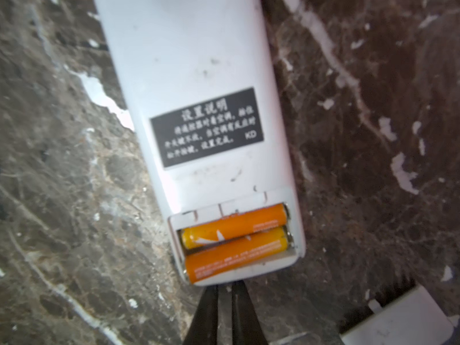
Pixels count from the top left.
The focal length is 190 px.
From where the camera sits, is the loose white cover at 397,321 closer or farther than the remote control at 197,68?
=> Farther
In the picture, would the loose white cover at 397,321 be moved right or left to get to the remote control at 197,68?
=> Left
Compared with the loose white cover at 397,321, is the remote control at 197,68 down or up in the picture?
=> Up
